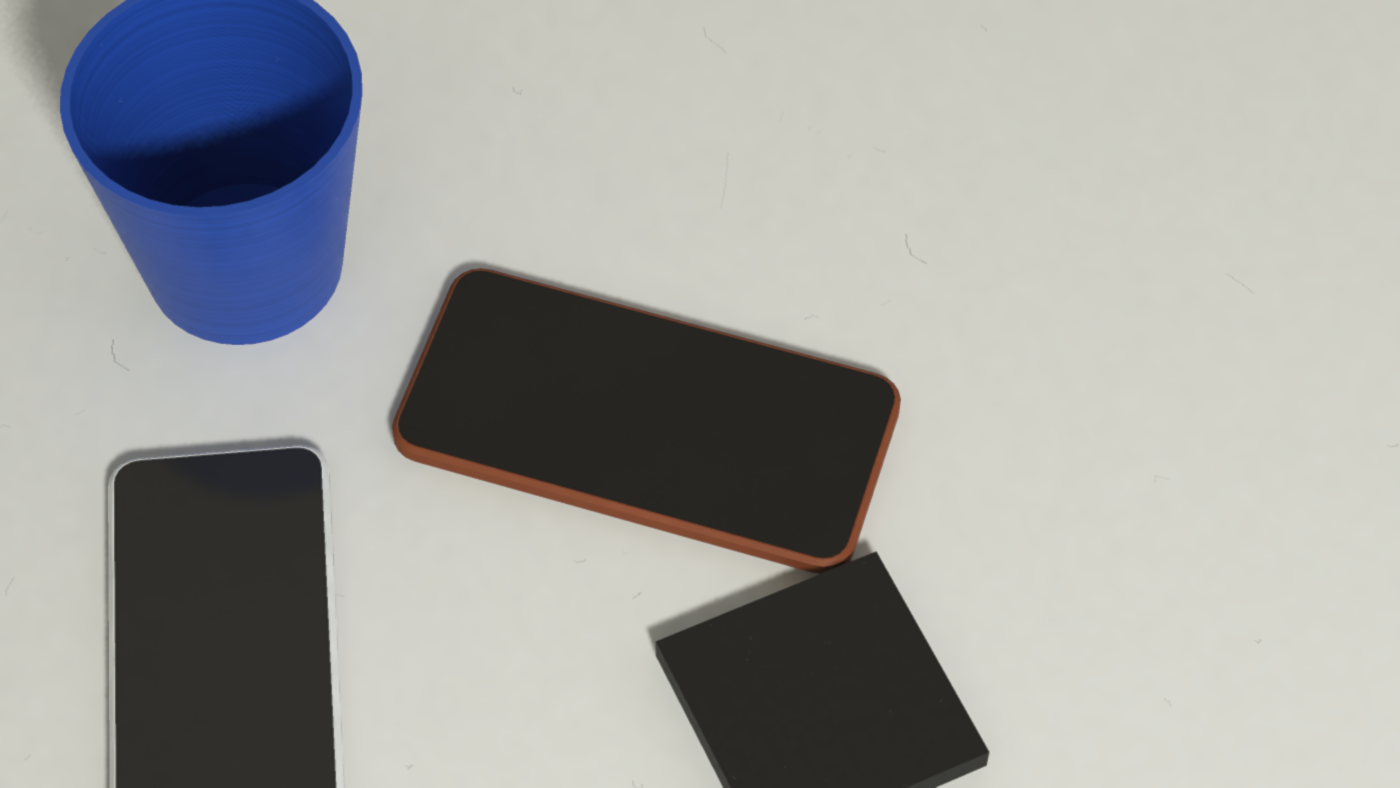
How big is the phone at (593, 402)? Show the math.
Actual span ≈ 15.0 cm
Edge pixels: (421, 354), (876, 482)
Span in the image = √((876 − 421)² + (482 − 354)²) = 473 px
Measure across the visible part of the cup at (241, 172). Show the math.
Actual span ≈ 8.0 cm
Edge pixels: (84, 172), (352, 172)
Span in the image = 352 − 84 = 268 px
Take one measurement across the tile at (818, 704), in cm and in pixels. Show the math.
Actual span ≈ 7.6 cm
Edge pixels: (704, 751), (936, 657)
Span in the image = √((936 − 704)² + (751 − 657)²) = 250 px
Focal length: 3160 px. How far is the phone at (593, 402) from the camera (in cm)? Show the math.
Depth = focal length × actual span / span in the image = 3160 × 15.0 / 473 = 100.2 cm
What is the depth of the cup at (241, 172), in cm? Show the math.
Depth = focal length × actual span / span in the image = 3160 × 8.0 / 268 = 94.3 cm
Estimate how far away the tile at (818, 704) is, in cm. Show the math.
Depth = focal length × actual span / span in the image = 3160 × 7.6 / 250 = 96.1 cm
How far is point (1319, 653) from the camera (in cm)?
96.1
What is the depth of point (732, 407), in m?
0.995
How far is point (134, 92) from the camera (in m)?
0.991
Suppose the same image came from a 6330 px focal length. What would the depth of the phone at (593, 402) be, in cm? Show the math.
Depth = focal length × actual span / span in the image = 6330 × 15.0 / 473 = 200.7 cm
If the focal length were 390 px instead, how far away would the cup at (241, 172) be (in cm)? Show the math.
Depth = focal length × actual span / span in the image = 390 × 8.0 / 268 = 11.6 cm
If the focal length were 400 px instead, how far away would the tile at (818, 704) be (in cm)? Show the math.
Depth = focal length × actual span / span in the image = 400 × 7.6 / 250 = 12.2 cm
